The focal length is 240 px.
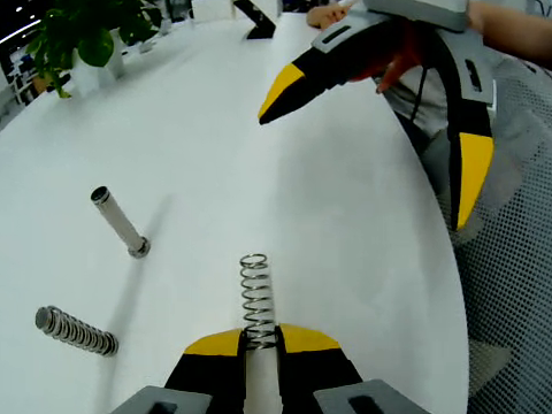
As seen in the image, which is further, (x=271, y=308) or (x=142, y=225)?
(x=142, y=225)

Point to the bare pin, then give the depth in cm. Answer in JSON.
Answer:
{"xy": [121, 223], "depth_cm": 12.6}

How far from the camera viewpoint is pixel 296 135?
9.47 inches

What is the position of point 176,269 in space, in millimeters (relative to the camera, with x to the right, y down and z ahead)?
(-64, 40, 145)

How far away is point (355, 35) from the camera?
0.455ft

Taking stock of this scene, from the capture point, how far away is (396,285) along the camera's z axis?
140 mm

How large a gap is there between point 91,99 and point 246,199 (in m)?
0.461

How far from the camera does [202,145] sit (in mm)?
230

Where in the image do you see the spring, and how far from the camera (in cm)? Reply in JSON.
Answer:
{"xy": [257, 288], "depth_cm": 13.8}

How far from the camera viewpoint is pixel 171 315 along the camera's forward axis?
12.5cm

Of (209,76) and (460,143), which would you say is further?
(209,76)

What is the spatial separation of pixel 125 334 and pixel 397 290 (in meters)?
0.173

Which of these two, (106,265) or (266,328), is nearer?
(266,328)

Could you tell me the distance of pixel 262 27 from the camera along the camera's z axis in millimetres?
584

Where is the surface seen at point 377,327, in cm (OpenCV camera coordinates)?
(6.1, 7.0, 12.3)

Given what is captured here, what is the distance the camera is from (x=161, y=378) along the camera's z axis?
10.0 cm

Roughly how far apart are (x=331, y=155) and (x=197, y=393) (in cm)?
20.9

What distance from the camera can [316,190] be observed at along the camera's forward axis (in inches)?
7.54
